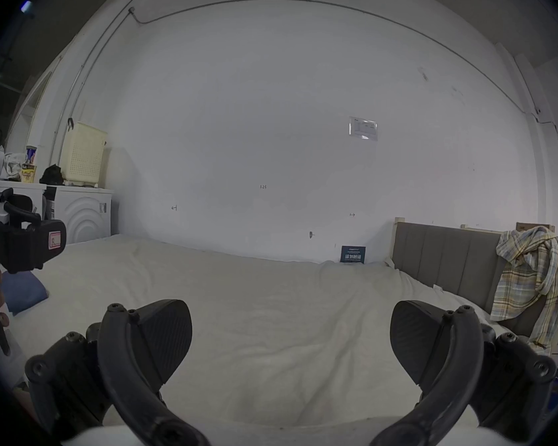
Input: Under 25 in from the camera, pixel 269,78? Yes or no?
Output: no
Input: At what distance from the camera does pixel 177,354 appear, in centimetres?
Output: Looks like 6.9 cm.
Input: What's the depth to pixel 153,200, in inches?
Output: The depth is 49.4 in.
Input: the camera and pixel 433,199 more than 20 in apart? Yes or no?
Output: yes
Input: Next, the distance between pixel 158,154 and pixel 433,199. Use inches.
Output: Close to 87.8 in.
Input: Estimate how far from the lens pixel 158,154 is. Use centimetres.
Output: It's roughly 122.8 cm from the lens.
